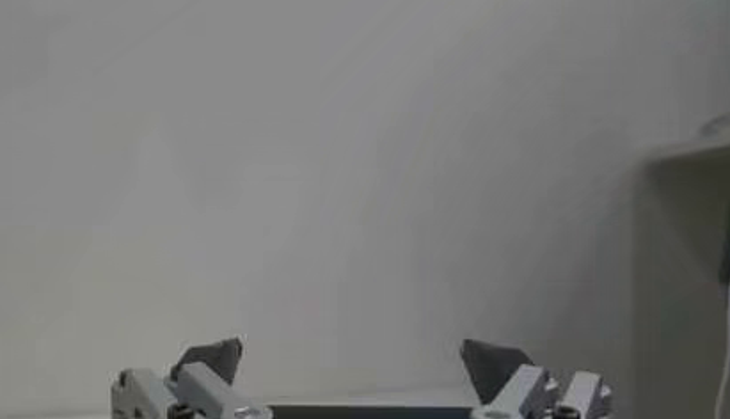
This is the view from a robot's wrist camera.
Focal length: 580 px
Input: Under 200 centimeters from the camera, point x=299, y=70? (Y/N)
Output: Y
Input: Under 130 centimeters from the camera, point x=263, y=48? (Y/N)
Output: Y
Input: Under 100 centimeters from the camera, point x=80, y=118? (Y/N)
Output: Y
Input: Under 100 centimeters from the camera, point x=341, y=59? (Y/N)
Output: Y
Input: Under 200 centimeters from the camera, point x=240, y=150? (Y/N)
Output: Y
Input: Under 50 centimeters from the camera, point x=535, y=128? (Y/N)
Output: N
